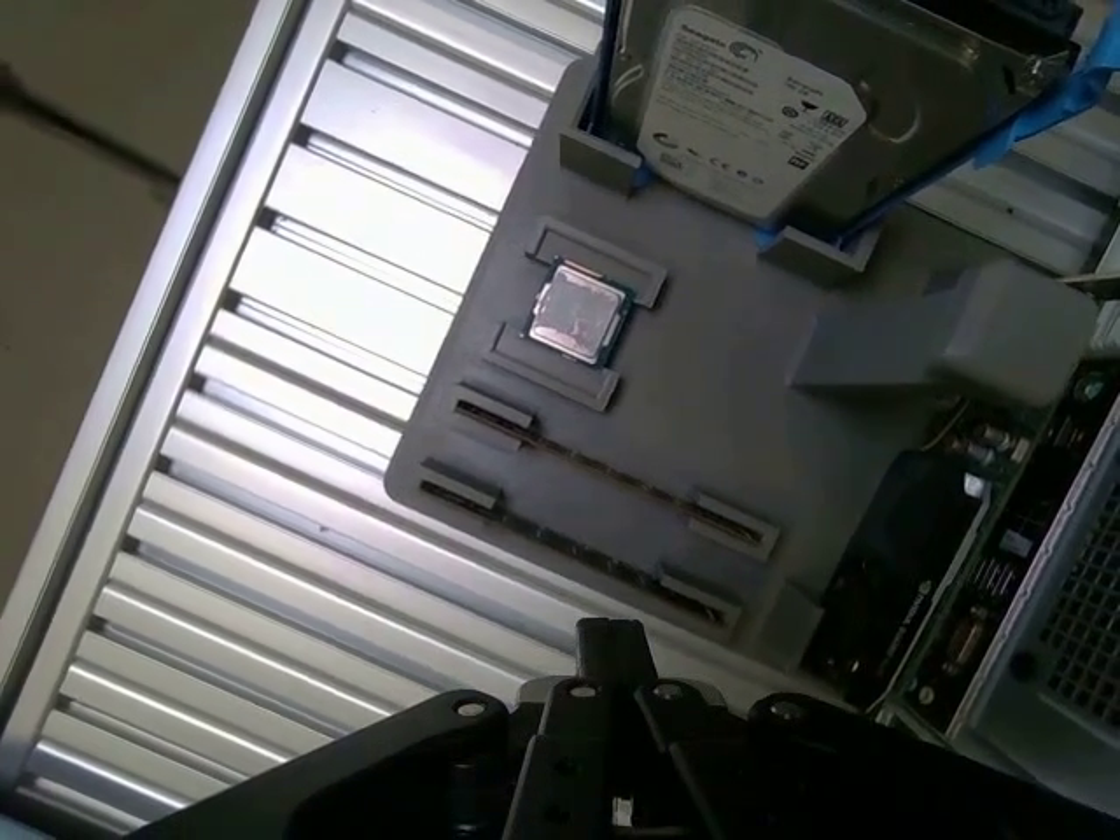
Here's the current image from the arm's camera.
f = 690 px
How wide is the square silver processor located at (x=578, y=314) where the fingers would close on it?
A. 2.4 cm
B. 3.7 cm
B
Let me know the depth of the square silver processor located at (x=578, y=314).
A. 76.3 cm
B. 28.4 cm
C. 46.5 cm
B
